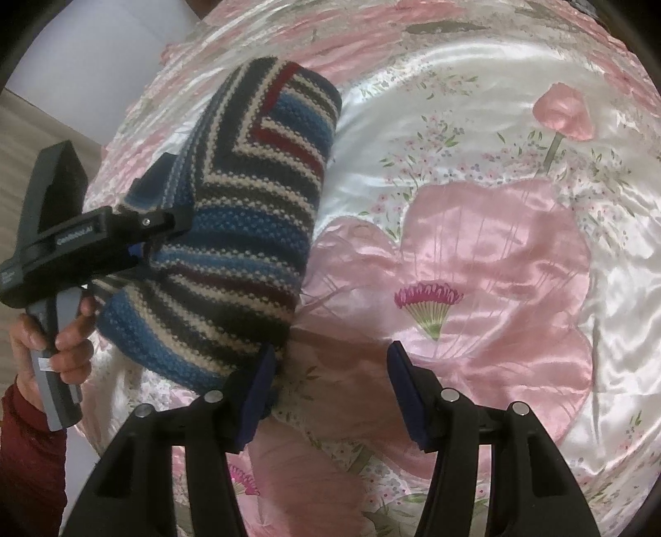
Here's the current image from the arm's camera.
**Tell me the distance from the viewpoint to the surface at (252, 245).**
Approximately 141 mm.

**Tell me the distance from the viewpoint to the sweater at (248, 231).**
Approximately 141 mm.

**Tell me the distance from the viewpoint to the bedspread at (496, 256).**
Approximately 120 mm.

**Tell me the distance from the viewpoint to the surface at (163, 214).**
Approximately 136 mm.

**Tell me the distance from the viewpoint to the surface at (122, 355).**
Approximately 237 mm.

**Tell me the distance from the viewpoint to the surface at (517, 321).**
Approximately 105 mm.

